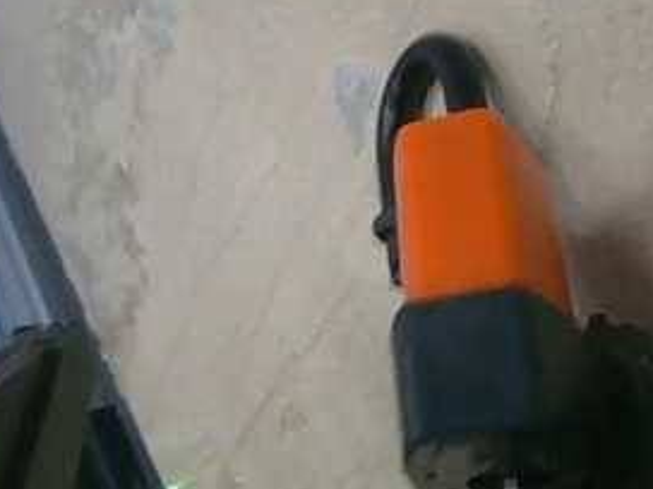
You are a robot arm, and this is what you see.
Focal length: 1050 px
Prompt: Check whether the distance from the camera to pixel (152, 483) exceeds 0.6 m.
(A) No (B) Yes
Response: A

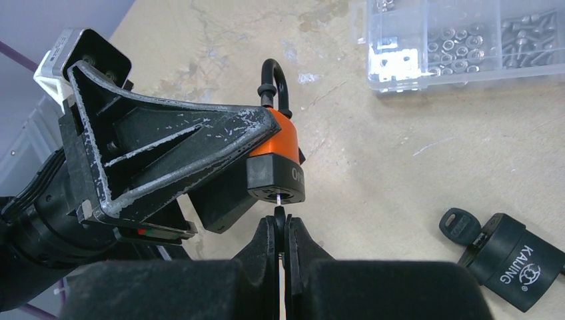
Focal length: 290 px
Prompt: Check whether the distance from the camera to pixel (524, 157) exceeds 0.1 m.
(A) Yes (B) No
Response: A

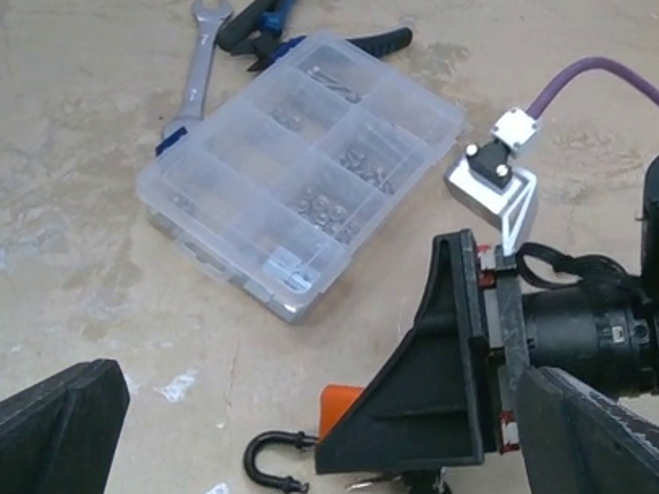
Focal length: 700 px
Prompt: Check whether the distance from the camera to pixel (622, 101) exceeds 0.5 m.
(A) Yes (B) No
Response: A

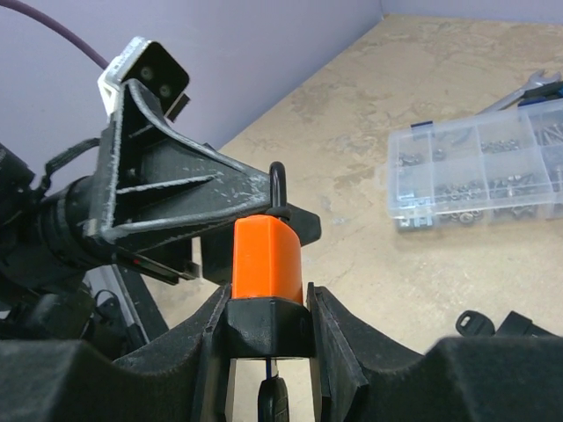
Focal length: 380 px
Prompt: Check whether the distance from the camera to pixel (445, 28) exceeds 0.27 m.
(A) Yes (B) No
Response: A

